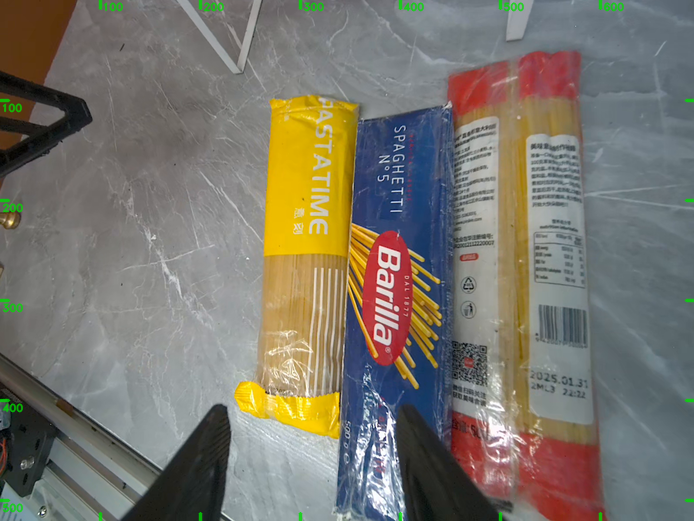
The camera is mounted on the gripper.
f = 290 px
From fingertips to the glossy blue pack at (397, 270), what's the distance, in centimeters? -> Roughly 12.2 centimetres
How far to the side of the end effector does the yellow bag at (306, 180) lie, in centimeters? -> 0.6 centimetres to the left
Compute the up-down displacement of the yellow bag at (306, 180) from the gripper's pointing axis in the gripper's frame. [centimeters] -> 2.6 centimetres up
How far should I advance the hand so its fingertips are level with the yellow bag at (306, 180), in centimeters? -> Roughly 18.8 centimetres
